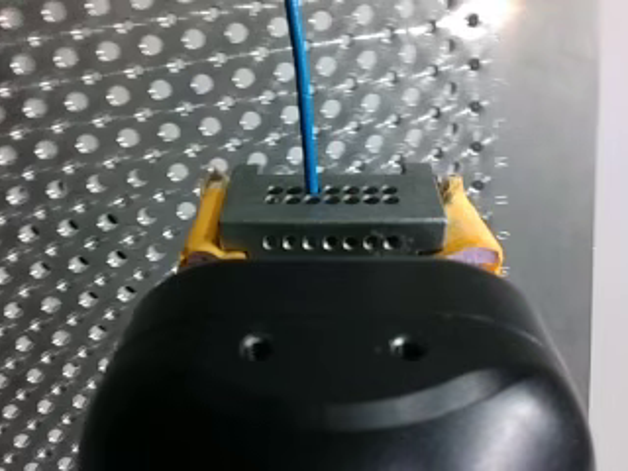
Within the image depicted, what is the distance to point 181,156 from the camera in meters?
0.294

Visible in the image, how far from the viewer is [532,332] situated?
0.081 m

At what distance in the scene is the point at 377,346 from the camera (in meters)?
0.074

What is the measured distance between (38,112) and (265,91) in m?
0.110

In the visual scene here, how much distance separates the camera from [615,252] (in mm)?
332

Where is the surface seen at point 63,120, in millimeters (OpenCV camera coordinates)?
(-121, -56, 286)

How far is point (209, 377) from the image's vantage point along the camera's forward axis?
0.071 m

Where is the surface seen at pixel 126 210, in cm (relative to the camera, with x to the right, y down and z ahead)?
(-9.6, -1.3, 30.1)

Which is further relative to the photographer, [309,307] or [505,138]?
[505,138]

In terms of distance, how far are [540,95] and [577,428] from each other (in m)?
0.251

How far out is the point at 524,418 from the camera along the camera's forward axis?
2.75 inches

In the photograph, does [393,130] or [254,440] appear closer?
[254,440]

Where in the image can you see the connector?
[334,216]

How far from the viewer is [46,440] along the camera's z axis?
1.118 ft

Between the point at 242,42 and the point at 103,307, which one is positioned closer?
the point at 242,42

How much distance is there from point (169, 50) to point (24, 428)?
0.229 meters

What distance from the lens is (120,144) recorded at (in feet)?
0.952

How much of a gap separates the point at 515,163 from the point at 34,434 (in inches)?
12.10
